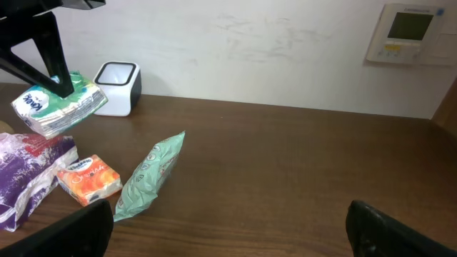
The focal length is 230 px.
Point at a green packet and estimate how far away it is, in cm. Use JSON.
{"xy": [141, 186], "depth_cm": 25.9}
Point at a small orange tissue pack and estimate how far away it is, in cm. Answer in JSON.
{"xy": [89, 180], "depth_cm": 29.7}
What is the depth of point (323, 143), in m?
0.476
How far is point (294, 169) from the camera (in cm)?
39.3
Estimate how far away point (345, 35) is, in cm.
53.8
